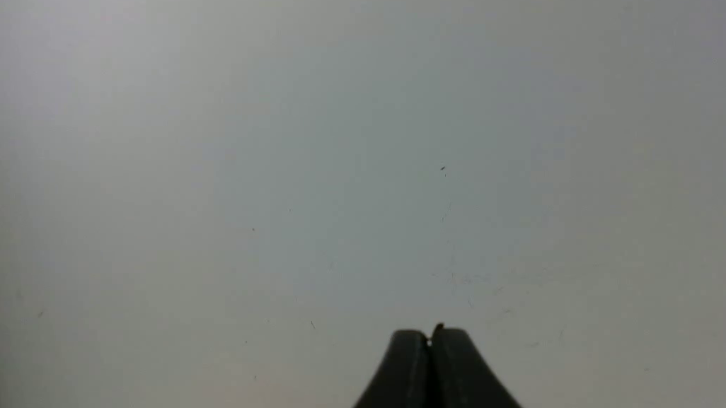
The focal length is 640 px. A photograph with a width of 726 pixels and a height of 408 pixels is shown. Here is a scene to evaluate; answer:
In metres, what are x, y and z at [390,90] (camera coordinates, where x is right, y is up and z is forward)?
(0.013, 0.053, 0.299)

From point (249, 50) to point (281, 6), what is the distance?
26mm

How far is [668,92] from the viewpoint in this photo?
0.27 meters

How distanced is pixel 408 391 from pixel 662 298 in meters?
0.23

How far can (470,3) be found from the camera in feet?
0.93

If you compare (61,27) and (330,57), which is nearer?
(330,57)

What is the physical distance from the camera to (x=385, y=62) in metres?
0.30

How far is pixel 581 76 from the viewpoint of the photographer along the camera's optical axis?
0.908ft

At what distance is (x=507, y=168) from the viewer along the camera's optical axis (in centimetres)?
28.9

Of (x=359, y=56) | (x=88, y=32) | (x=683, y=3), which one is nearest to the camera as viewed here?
(x=683, y=3)

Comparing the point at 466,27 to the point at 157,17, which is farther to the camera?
the point at 157,17

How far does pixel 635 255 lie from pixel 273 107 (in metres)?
0.18

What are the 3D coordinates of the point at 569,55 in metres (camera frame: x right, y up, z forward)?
(0.091, 0.065, 0.277)

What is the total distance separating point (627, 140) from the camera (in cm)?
27.5

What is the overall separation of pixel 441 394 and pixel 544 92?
0.22 m

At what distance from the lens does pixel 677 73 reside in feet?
0.87

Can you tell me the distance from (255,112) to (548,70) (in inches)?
5.50

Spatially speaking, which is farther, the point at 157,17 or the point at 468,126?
the point at 157,17

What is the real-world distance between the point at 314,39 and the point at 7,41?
16.9 cm

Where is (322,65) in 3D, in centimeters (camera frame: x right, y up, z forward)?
(-1.9, 6.5, 30.6)

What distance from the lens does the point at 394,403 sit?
87mm

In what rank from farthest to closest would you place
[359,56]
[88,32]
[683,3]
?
1. [88,32]
2. [359,56]
3. [683,3]

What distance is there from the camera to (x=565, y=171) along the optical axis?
28.3 cm
